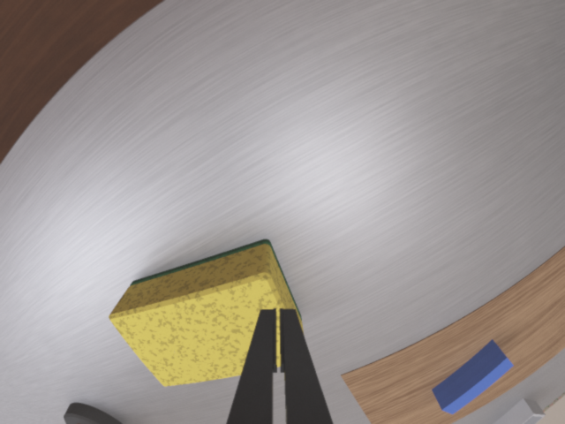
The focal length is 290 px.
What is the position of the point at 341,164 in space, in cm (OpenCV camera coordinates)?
(3.2, -2.6, 15.9)

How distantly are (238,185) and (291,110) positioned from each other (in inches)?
1.95

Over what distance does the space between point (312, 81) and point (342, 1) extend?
0.05 meters

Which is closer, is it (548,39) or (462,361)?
(548,39)

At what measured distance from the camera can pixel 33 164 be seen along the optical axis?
148mm

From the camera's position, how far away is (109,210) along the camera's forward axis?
0.16 metres

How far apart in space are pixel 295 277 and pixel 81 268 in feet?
0.50

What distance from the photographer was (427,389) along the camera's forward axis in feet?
0.78

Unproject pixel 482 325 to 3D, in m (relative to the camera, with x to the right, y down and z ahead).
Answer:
(0.181, 0.102, 0.209)

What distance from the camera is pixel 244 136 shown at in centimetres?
15.2

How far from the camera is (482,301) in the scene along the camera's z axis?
0.658 feet

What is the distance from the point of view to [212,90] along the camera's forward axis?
0.467ft

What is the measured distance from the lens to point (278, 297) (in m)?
0.14

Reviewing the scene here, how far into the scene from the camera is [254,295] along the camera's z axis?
13.7 cm

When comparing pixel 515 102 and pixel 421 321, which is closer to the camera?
pixel 515 102

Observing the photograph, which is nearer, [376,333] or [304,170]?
[304,170]

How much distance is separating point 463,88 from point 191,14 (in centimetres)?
16.2
